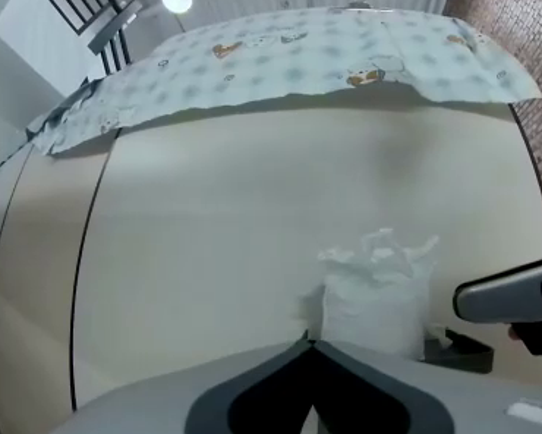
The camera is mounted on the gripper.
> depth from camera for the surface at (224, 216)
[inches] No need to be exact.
13 in
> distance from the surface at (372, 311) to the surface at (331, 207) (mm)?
164 mm
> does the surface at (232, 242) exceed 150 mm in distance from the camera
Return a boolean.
true
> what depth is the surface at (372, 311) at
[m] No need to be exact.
0.15 m
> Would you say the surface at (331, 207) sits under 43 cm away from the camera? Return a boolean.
true
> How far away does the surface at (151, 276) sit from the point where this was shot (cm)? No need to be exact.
34 cm
